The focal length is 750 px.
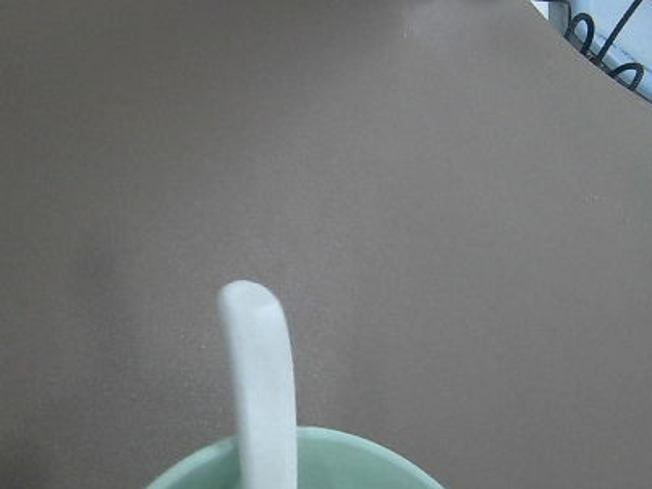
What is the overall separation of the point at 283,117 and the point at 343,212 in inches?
2.22

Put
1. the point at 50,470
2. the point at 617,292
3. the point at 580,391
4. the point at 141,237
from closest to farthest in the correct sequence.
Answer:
the point at 50,470, the point at 141,237, the point at 580,391, the point at 617,292

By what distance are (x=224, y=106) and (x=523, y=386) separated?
0.664 ft

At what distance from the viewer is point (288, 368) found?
24.3 centimetres

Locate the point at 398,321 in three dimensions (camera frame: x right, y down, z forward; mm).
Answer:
(34, 36, 356)

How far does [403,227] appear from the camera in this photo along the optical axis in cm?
38.5

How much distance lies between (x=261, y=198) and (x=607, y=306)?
0.23 meters

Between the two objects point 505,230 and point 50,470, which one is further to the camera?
point 505,230

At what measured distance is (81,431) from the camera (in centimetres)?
25.7

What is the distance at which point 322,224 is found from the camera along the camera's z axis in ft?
1.17

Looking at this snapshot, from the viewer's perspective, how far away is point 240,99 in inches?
14.35

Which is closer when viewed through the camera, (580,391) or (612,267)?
(580,391)

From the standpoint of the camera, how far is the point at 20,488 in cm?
23.8

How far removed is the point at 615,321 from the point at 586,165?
110mm

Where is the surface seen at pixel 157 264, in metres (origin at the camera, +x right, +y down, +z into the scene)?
(-0.068, 0.008, 0.301)

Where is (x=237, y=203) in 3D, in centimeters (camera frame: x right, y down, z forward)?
(-4.0, -1.8, 33.6)

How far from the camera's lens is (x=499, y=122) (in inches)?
18.46

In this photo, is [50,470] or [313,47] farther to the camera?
[313,47]

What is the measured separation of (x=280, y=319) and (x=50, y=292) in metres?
0.09

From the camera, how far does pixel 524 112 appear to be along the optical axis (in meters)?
0.49

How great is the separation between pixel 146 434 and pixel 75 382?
32 millimetres

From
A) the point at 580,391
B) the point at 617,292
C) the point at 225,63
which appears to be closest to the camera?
the point at 225,63

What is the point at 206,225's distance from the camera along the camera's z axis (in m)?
0.32
